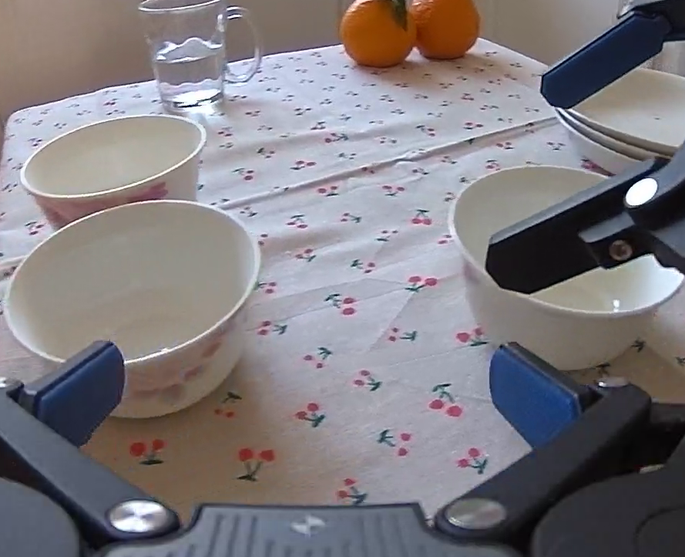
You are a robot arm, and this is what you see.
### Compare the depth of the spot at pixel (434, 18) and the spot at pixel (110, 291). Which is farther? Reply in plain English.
The spot at pixel (434, 18), I'd say.

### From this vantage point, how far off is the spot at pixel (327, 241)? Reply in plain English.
Looks like 324 mm.

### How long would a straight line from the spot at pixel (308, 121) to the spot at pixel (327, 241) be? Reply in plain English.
Around 171 mm.

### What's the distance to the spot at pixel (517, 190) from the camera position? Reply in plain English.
That's 265 mm.

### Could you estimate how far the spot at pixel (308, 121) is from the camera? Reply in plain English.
Estimated at 456 mm.

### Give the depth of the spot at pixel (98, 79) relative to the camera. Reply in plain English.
1100 mm, roughly.

